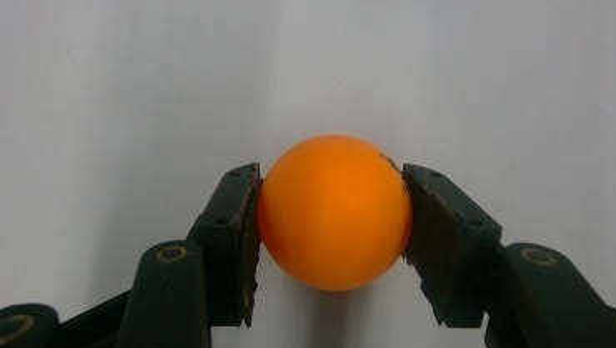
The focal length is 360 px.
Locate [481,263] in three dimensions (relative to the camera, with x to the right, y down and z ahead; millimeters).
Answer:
(33, 17, 68)

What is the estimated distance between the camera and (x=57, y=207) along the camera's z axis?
14.5 centimetres

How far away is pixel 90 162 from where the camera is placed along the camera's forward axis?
0.479ft

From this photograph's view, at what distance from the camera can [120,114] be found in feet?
0.483

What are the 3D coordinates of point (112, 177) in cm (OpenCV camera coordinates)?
(-8.0, 0.1, 14.5)

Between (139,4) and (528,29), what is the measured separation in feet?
0.520

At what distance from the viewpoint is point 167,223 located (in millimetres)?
141

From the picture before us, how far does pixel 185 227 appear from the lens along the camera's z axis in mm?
140

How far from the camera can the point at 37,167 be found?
0.483 feet

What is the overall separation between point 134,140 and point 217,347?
0.087m

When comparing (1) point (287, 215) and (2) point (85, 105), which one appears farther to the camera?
(2) point (85, 105)

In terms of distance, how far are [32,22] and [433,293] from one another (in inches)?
7.53

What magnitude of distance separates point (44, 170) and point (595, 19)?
226mm

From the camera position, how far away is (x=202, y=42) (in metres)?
0.148

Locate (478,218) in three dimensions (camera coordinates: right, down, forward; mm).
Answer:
(33, 9, 70)

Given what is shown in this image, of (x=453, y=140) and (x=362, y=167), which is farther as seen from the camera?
(x=453, y=140)

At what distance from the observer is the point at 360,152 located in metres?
0.083

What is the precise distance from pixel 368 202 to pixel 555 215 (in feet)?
0.317

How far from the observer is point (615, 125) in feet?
0.436

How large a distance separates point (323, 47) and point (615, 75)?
108mm

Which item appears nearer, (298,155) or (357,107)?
(298,155)
